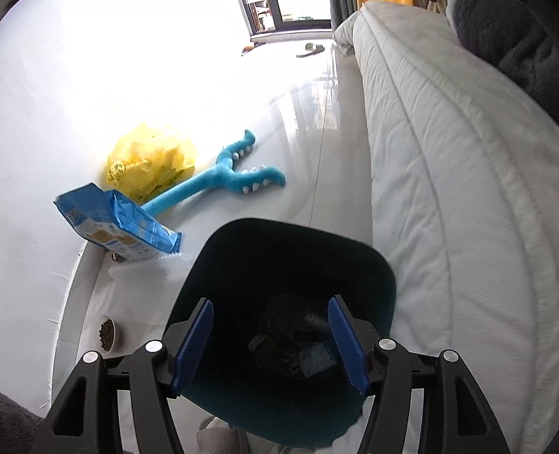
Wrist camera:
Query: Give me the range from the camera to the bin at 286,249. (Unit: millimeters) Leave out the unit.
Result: 288
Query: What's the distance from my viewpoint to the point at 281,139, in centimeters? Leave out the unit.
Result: 75.9
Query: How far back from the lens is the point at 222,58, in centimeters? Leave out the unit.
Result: 122.5
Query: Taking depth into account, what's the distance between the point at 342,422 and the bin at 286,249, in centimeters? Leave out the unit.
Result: 21.1
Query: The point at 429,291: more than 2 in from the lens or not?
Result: Yes.
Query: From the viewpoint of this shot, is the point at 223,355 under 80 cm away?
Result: Yes.
